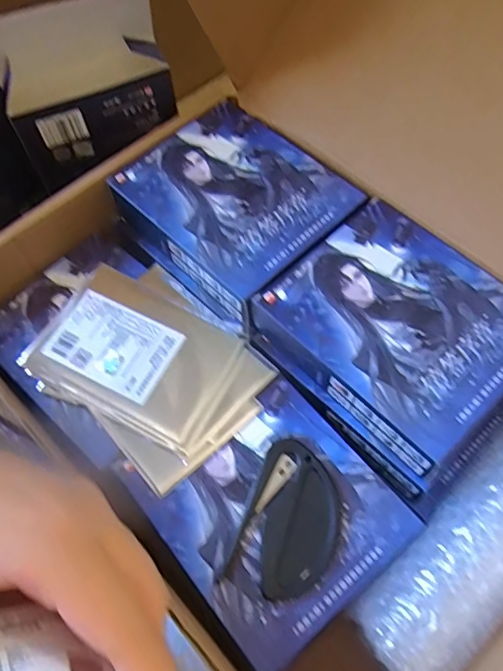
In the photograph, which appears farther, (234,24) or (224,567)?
(234,24)

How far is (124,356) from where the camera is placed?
28.5 cm

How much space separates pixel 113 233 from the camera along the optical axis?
0.345m

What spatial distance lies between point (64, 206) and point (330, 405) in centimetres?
19.1

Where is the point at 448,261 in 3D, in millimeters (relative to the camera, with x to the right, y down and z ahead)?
(105, -39, 283)

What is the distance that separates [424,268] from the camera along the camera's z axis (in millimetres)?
283

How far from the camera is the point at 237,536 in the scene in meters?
0.251

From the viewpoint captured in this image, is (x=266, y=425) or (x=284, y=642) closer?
(x=284, y=642)

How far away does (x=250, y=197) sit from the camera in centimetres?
31.0

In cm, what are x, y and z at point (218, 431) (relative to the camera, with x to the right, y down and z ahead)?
(-1.7, 5.0, 27.5)

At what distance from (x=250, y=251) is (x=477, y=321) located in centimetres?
12.4

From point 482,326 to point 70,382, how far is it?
0.710 ft

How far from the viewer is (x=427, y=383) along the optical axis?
0.829 ft

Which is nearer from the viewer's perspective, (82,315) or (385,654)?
(385,654)

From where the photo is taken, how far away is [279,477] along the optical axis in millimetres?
263

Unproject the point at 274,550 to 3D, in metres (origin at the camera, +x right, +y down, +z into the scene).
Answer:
(0.011, 0.101, 0.248)

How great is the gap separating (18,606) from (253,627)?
0.108 meters

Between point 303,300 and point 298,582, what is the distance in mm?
135

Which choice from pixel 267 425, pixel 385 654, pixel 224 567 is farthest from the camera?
pixel 267 425

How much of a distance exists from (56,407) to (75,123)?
0.571 ft

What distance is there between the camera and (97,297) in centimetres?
30.2

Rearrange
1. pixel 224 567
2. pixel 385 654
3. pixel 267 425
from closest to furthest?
pixel 385 654, pixel 224 567, pixel 267 425

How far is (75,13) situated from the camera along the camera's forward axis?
0.294 m
